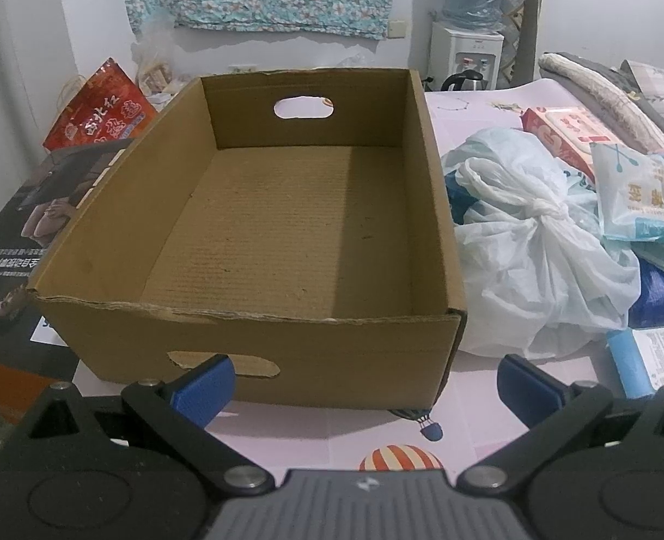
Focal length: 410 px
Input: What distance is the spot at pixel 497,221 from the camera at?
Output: 29.2 cm
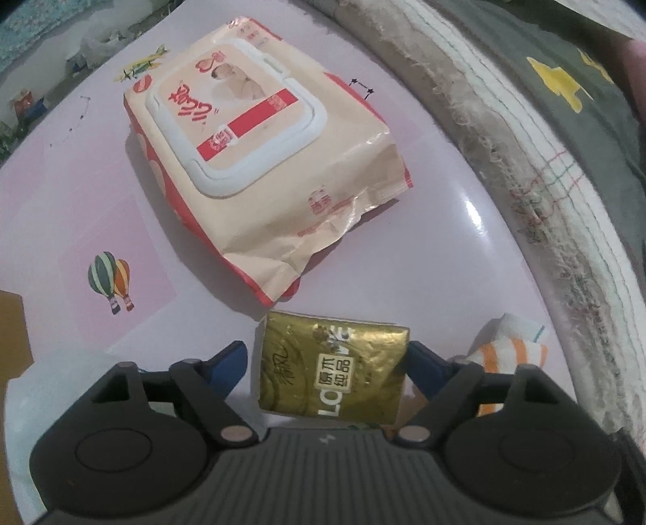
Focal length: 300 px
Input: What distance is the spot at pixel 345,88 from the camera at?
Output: 14.3 cm
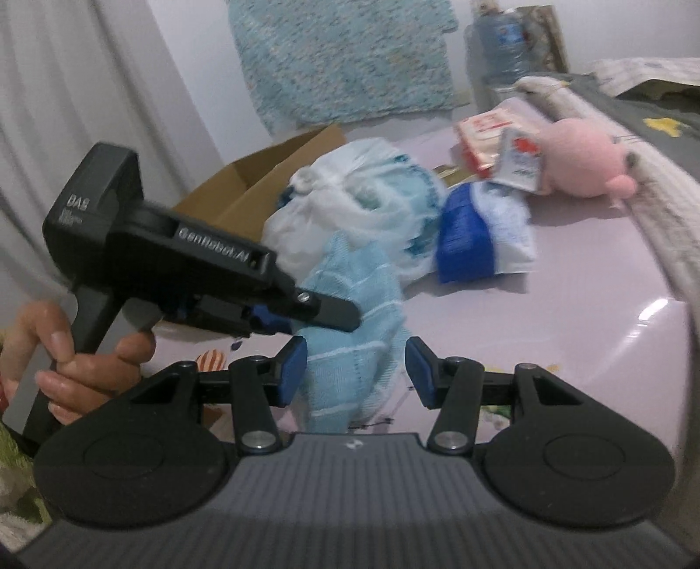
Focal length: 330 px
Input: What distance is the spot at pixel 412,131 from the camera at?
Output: 191.0 cm
